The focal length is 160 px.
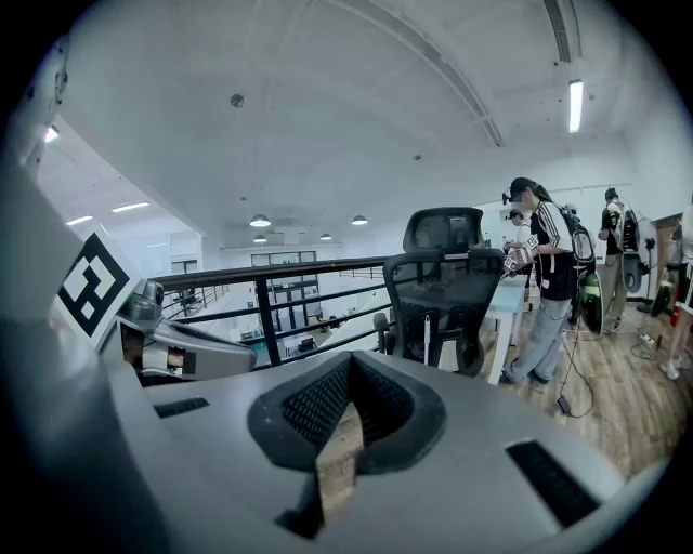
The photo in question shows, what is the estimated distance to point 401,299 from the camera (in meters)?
0.652

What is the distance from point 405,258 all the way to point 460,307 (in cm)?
36.1

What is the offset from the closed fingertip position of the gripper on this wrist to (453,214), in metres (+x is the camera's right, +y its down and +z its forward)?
(0.356, -0.249, 0.388)

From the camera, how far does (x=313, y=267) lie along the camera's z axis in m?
0.976

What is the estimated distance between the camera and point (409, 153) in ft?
9.224

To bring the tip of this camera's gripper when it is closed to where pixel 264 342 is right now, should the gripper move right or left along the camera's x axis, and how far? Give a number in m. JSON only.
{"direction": "left", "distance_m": 0.495}

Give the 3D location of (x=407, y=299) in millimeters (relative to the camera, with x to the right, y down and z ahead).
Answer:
(232, 113, 652)

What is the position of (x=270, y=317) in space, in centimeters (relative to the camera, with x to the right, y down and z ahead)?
(-46.1, 26.0, 85.6)

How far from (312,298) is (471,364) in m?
0.962

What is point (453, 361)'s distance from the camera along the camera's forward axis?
0.599 metres

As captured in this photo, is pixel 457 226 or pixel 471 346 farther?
pixel 471 346

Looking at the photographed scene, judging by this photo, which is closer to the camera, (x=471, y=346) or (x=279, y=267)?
(x=471, y=346)

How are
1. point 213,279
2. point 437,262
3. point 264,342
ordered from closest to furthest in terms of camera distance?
point 437,262 → point 213,279 → point 264,342

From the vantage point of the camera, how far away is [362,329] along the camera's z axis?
2.820 m

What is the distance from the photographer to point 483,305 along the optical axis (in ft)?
2.023

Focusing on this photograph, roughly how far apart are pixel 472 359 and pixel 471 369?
5.0 cm

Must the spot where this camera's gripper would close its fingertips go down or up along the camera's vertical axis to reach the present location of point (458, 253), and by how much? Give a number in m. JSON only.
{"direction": "up", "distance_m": 0.117}

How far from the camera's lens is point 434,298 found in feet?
2.102

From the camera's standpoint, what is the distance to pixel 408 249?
617 mm

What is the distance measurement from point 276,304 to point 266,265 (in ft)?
0.751

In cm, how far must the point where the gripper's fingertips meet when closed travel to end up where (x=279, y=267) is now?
87.2

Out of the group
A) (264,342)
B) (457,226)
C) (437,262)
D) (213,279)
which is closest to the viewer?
(457,226)

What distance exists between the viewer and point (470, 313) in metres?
0.643

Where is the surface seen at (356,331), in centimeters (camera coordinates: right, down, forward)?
(9.4, 104.9, 276.7)

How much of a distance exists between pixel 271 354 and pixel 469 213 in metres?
1.190

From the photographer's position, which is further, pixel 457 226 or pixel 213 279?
pixel 213 279

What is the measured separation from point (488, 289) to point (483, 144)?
390.0cm
